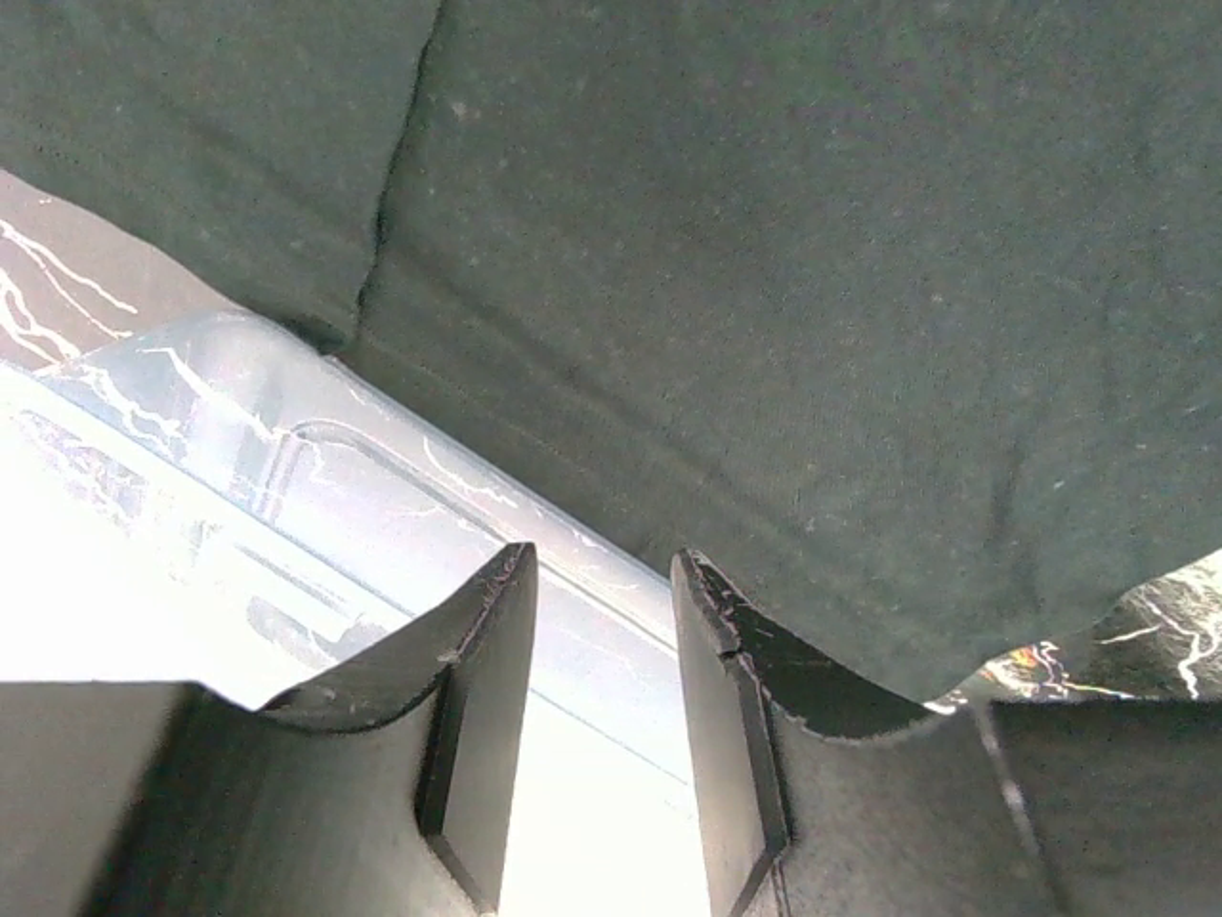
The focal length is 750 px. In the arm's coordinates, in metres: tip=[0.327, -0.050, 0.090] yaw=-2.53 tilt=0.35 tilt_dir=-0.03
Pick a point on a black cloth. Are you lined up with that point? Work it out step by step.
Black cloth: pixel (829, 297)
Where the gripper would land: (687, 369)
Offset right in the picture ≈ 0.034 m
Offset up in the picture ≈ 0.027 m
Picture right, in the arm's axes = (cos(yaw), sin(yaw)) = (cos(-2.53), sin(-2.53)) = (-0.819, -0.574)
Picture up, in the arm's axes = (-sin(yaw), cos(yaw)) = (0.574, -0.819)
Move = offset right * picture right + offset up * picture up = 0.034 * (-0.819, -0.574) + 0.027 * (0.574, -0.819) = (-0.012, -0.042) m
New position = tip + move = (0.327, -0.050) + (-0.012, -0.042) = (0.315, -0.092) m
Length of the move = sqrt((-0.012)^2 + (-0.042)^2) = 0.044 m
Lined up (within 0.02 m)? 0.044 >= 0.02, so no
